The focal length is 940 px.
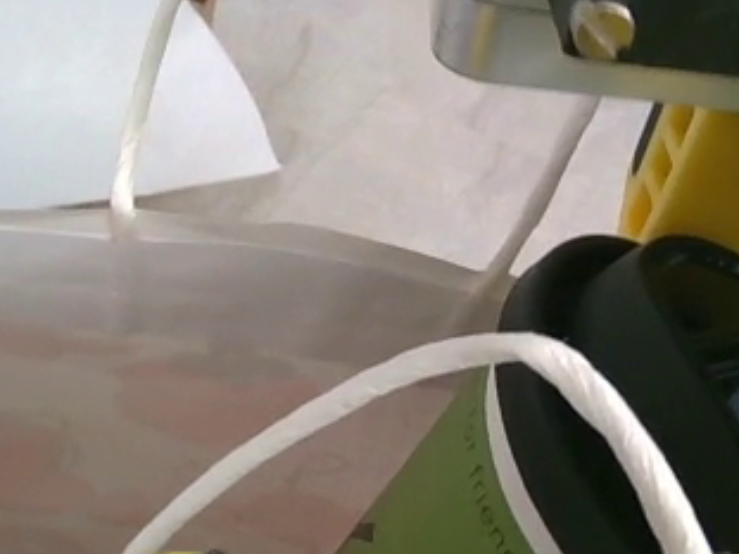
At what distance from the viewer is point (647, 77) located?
3.38 inches

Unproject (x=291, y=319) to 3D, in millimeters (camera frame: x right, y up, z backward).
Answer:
(-18, -10, -222)

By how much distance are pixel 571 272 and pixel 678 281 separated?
0.062 feet

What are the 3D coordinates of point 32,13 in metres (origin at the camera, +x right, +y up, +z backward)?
(-0.176, 0.139, -0.504)

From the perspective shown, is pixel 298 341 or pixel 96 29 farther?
pixel 96 29

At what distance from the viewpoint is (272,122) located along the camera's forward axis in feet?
1.847

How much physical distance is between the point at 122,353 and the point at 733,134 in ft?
0.494

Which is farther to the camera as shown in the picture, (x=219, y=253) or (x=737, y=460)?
(x=219, y=253)

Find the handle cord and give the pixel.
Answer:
(642, 464)

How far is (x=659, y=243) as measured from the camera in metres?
0.156

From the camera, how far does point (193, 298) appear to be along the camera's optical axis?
215mm

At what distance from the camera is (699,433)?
4.92 inches

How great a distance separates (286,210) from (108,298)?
1.045ft

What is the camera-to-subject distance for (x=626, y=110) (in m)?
0.658

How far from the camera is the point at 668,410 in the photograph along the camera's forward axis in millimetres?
129

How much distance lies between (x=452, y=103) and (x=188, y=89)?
0.652 ft

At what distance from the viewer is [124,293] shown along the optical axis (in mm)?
212

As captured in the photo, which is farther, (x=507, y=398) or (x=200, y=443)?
(x=200, y=443)
